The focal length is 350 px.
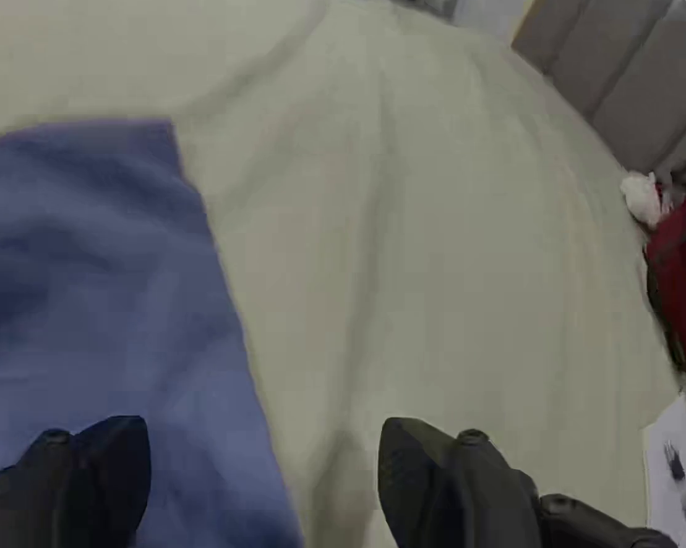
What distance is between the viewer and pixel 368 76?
0.28m

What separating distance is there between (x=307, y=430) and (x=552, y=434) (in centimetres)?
13.0

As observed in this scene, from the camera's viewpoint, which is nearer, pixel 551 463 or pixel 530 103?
pixel 551 463

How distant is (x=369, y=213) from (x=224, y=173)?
77 millimetres

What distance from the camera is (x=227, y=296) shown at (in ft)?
0.43

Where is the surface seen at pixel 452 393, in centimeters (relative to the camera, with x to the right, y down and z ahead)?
(4.8, 5.0, 14.3)

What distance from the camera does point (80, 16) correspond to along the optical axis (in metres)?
0.23

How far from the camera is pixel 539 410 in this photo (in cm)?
15.5

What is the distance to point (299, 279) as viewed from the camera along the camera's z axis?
0.14 meters

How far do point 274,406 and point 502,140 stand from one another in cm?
31.0

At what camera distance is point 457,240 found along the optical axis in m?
0.20

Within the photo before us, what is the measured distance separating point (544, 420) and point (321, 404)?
0.390ft

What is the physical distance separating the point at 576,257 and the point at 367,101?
7.97 inches

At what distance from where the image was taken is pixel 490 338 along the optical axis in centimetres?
16.6

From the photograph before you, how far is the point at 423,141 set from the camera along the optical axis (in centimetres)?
24.4

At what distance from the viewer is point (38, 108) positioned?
0.475 ft

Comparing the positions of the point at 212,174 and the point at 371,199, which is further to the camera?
the point at 371,199

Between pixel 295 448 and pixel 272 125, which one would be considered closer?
pixel 295 448

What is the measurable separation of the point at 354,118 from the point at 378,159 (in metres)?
0.04

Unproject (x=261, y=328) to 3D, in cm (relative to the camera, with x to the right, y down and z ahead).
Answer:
(-3.0, 2.1, 12.8)

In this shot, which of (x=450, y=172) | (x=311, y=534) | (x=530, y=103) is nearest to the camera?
(x=311, y=534)

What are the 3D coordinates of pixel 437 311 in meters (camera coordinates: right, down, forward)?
(0.044, 0.017, 0.162)

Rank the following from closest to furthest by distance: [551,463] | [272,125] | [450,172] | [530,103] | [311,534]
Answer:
[311,534] → [551,463] → [272,125] → [450,172] → [530,103]
